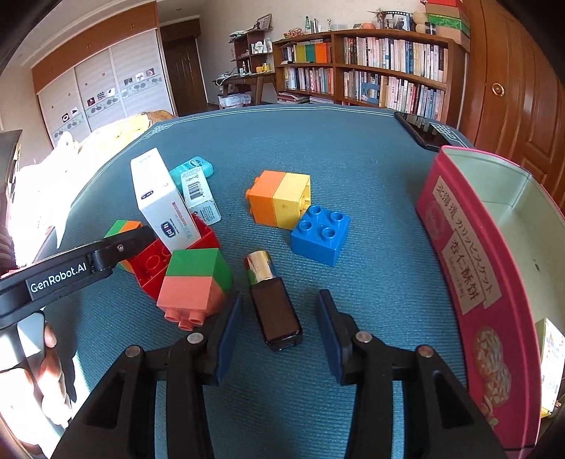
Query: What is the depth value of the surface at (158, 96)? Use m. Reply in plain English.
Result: Its depth is about 2.483 m.
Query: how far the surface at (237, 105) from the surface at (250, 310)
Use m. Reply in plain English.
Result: It comes to 2.993 m.
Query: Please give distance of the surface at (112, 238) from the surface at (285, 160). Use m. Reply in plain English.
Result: It's about 0.192 m.
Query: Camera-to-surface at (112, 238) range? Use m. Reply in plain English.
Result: The depth is 0.110 m.
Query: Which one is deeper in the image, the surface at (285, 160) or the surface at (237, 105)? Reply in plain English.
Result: The surface at (237, 105), I'd say.
